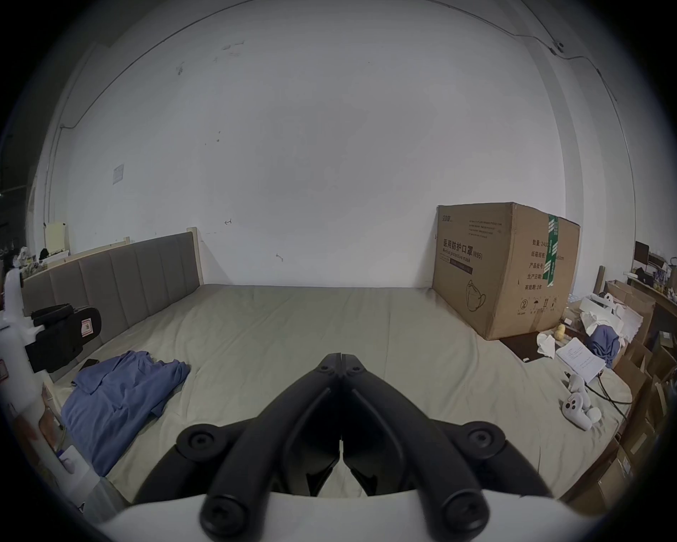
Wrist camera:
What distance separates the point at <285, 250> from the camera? 1152 mm.
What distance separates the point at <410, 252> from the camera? 1144 mm.
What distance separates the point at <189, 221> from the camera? 1104 mm.
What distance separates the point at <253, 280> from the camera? 1198 mm.
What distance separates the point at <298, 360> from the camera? 538 mm.
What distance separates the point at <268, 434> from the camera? 48 mm.
